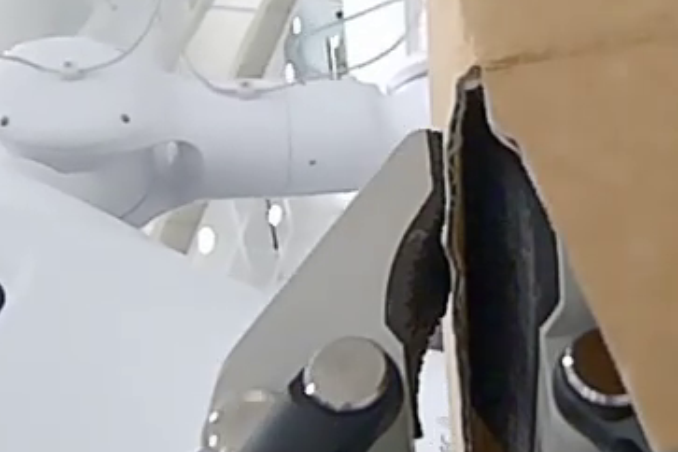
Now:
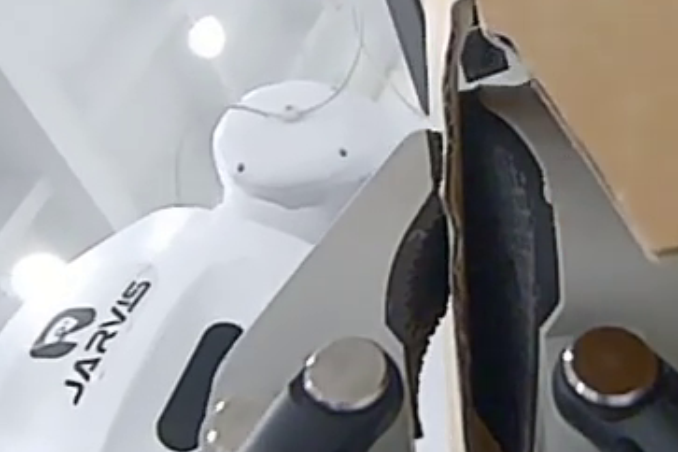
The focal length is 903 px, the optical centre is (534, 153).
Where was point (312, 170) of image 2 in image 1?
[91, 134]
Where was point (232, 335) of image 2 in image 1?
out of view
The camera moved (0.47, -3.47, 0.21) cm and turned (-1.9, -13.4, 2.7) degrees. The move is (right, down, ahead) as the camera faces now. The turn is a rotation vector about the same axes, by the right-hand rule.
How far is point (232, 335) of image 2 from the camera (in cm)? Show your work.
In image 1: out of view, so can't triangulate
Depth by eye ≈ 45.1 cm
